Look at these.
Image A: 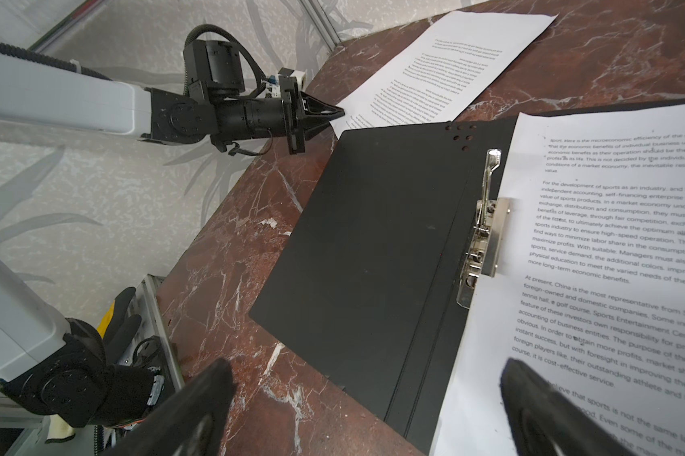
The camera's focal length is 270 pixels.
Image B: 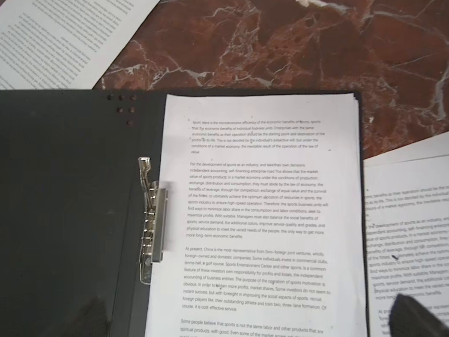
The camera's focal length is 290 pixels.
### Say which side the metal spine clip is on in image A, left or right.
right

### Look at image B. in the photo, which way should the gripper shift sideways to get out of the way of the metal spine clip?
right

